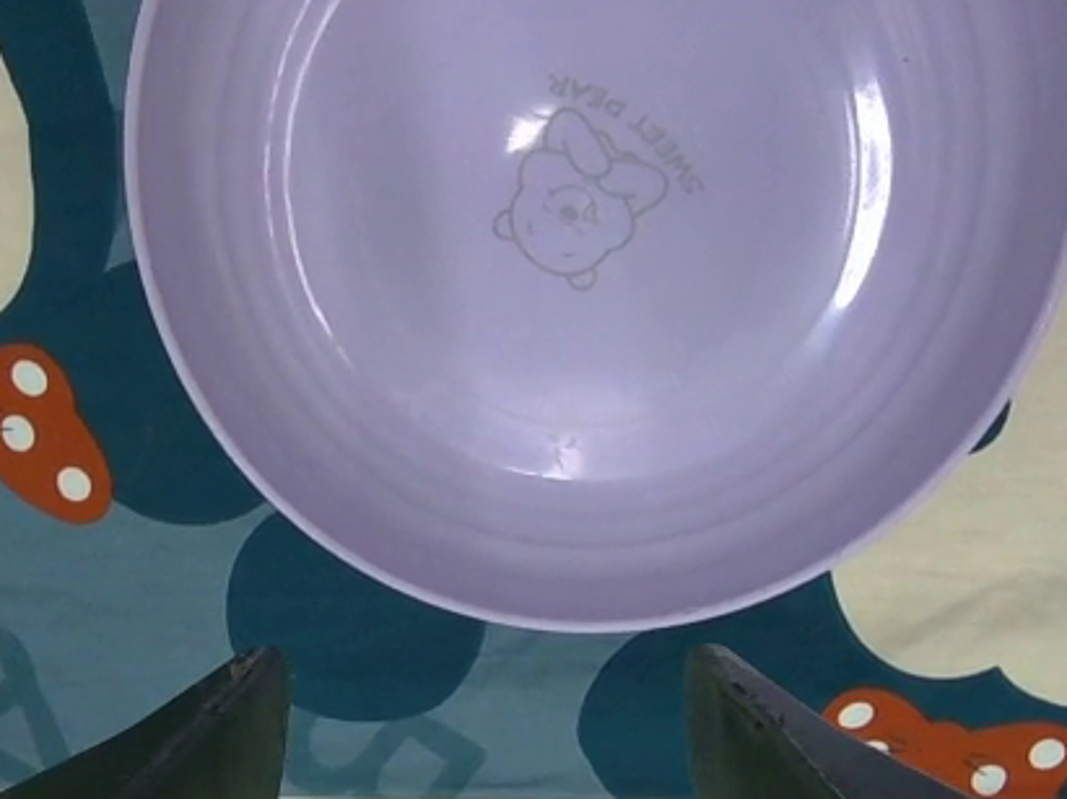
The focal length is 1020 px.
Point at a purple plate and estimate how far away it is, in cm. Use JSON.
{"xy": [598, 260], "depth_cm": 23.7}
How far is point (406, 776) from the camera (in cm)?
30.2
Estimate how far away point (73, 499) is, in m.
0.277
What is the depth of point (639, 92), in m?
0.222
